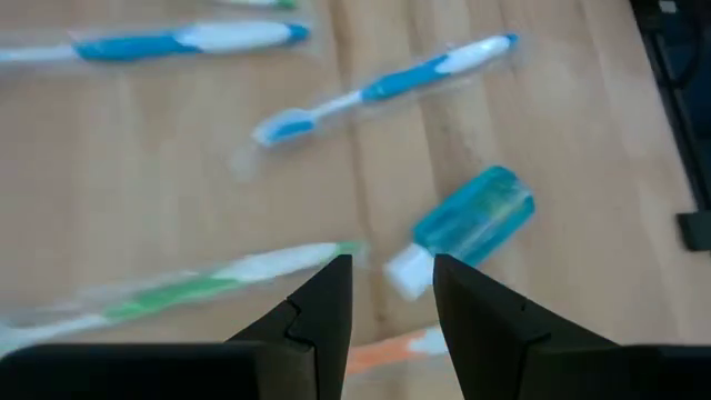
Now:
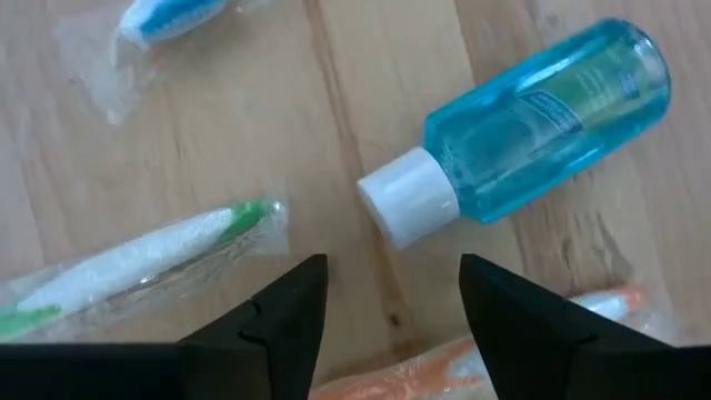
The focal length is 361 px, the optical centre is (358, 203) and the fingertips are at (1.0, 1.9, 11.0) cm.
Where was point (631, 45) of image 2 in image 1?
[512, 181]
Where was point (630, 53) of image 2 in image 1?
[512, 186]
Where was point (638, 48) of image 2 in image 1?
[515, 183]
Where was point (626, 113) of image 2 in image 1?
[511, 216]
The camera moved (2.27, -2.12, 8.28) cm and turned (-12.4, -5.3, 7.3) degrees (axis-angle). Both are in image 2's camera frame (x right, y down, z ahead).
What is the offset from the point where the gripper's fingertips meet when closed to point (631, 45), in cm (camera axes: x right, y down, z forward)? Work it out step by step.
Match in image 1: (512, 181)
Lens distortion: small
Corrected for the turn = (512, 181) rotated by (12.4, 5.3, -7.3) degrees = (552, 74)
Disparity in x = 552 - 631 = -79 px
Pixels from centre = 552 - 358 = 194 px
Depth = (focal length * move right - pixels from centre * move ahead) / disparity = (361 * 2.27 - 194 * 8.28) / (-79) = (819.47 - 1606.32) / (-79) = -786.85 / (-79) = 10.0 cm
Right of the camera ~ 7.7 cm
Down from the camera ~ -4.5 cm
From the fingertips = (right, down, depth) - fingertips = (7.7, -4.5, 10.0) - (1.0, 1.9, 11.0) = (6.7, -6.4, -1.0) cm
Between the fingers? no
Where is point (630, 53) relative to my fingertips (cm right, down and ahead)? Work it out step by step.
Match in image 1: (512, 186)
Lens distortion: small
Corrected for the turn = (512, 186) rotated by (12.4, 5.3, -7.3) degrees = (552, 79)
Disparity in x = 552 - 630 = -78 px
Pixels from centre = 552 - 358 = 194 px
Depth = (focal length * move right - pixels from centre * move ahead) / disparity = (361 * 2.27 - 194 * 8.28) / (-78) = (819.47 - 1606.32) / (-78) = -786.85 / (-78) = 10.1 cm
Right of the camera = (x - centre x) * depth / focal length = (630 - 358) * 10.1 / 361 = 7.6 cm
Down from the camera = (y - centre y) * depth / focal length = (53 - 203) * 10.1 / 361 = -4.2 cm
From the fingertips = (right, down, depth) - fingertips = (7.6, -4.2, 10.1) - (1.0, 1.9, 11.0) = (6.6, -6.1, -0.9) cm
Between the fingers? no
